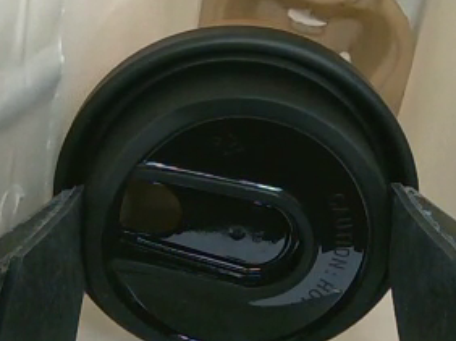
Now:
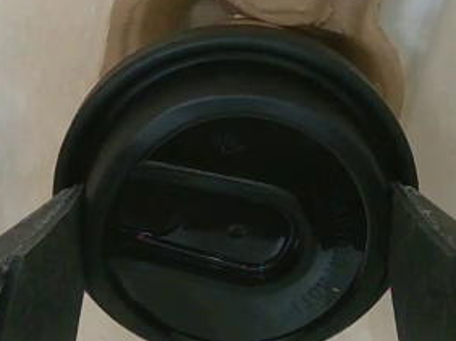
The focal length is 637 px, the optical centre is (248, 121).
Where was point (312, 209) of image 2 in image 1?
moved
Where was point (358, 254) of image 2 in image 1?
moved
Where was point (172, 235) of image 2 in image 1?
moved
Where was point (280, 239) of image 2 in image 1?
moved
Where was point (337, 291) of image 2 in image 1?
moved
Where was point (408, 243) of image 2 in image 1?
on the gripper
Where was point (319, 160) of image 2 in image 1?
moved
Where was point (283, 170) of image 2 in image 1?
moved
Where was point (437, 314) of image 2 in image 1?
on the gripper
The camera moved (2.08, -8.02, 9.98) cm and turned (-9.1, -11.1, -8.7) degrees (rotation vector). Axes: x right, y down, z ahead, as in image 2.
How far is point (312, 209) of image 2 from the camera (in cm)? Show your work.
Same point in image 1: it moved, so can't triangulate
Depth by eye ≈ 14.3 cm
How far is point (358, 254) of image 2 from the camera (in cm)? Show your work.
Same point in image 1: it moved, so can't triangulate
Depth by eye ≈ 14.6 cm
